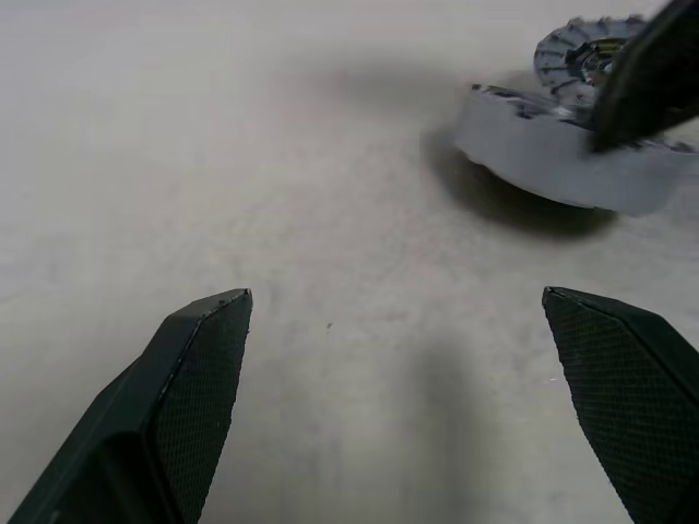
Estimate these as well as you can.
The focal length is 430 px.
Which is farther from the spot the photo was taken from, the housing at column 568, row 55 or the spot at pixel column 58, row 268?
The housing at column 568, row 55, I'd say.
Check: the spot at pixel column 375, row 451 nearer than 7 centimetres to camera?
No.
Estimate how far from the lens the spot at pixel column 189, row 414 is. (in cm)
The camera is 6.7 centimetres from the spot at pixel column 189, row 414.
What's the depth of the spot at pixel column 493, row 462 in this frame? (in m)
Somewhere near 0.120 metres.
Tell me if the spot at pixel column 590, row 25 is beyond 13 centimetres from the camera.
Yes.
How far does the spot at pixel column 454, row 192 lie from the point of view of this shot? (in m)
The camera is 0.190 metres from the spot at pixel column 454, row 192.
